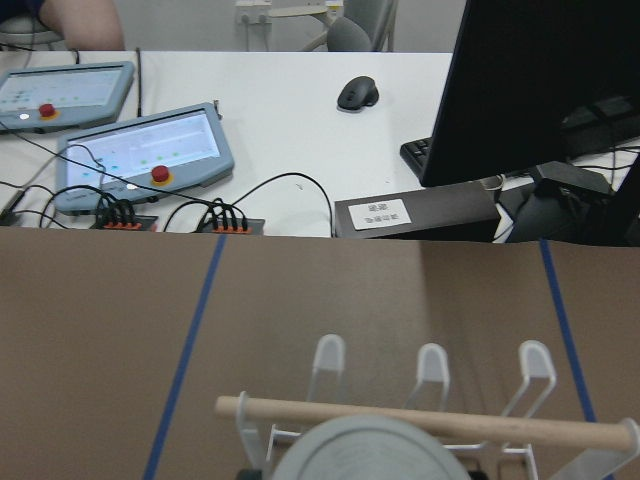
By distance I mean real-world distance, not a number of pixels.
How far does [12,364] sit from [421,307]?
439mm

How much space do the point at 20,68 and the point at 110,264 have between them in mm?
779

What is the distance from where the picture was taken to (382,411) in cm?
26.5

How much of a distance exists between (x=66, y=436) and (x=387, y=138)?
0.70 metres

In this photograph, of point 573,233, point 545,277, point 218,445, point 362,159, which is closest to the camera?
point 218,445

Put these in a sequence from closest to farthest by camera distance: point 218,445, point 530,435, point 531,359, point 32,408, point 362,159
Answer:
point 530,435, point 531,359, point 218,445, point 32,408, point 362,159

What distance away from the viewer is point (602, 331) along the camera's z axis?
488 millimetres

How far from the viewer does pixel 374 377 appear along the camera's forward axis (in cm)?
46.2

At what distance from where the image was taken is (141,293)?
538mm

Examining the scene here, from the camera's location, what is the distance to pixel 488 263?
1.813ft

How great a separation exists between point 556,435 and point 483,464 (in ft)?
0.57

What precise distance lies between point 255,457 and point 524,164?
0.50m

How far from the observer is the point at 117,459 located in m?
0.42

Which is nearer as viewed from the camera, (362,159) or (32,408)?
(32,408)

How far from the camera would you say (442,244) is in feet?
1.88

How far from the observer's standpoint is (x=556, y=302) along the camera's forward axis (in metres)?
0.51

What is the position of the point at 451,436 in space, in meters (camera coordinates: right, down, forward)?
(0.074, 0.112, 0.262)

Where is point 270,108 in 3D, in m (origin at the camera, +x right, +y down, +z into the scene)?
(-0.106, -0.272, 0.968)

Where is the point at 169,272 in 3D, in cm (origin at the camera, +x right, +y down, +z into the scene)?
(-18.3, 4.1, 55.6)

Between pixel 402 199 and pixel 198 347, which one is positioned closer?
pixel 198 347

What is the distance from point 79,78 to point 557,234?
100.2 cm

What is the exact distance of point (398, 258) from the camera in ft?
1.84
